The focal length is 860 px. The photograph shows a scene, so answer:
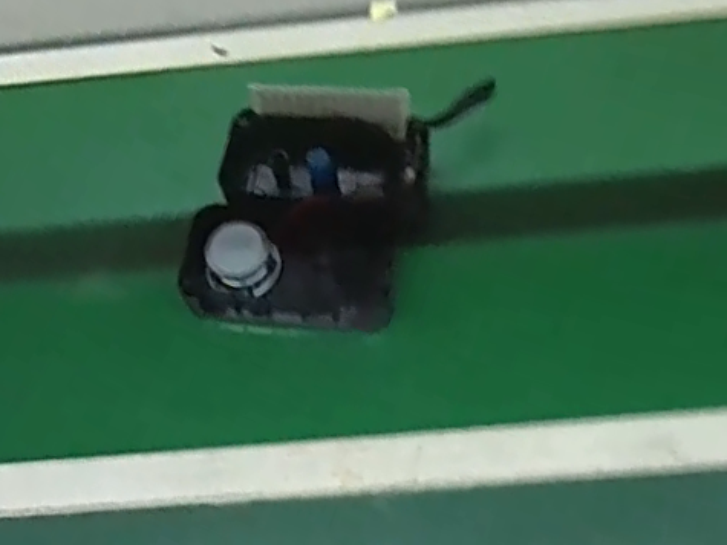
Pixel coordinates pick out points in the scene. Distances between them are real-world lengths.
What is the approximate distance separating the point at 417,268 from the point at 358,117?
14.3 cm

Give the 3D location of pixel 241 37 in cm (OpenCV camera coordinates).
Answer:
(-12.4, -23.9, 86.7)

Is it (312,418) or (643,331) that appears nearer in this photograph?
(643,331)

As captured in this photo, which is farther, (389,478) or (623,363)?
(623,363)

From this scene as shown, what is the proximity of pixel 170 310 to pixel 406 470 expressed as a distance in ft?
1.171

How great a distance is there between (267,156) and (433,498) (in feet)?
1.082

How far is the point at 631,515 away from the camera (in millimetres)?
637

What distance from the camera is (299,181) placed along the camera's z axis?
0.772 metres

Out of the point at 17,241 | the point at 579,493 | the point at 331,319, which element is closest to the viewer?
the point at 579,493

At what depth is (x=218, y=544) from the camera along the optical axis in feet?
2.136

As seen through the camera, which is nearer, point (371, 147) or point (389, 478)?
point (389, 478)

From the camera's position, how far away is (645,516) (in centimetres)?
63.8

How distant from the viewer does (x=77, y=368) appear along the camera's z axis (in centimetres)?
90.7

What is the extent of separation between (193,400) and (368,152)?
0.347 meters

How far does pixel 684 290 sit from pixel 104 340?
0.577 meters

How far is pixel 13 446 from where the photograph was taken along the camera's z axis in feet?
2.948

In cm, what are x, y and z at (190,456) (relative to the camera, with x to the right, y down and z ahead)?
(-13.8, 14.7, 68.0)

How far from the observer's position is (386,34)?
88.4 cm

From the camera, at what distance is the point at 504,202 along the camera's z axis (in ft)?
2.370

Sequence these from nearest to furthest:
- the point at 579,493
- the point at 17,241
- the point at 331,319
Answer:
the point at 579,493
the point at 331,319
the point at 17,241

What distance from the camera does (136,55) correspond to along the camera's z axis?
886mm

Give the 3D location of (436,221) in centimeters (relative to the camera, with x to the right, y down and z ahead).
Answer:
(6.2, -4.4, 73.0)

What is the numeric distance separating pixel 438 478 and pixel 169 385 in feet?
1.231
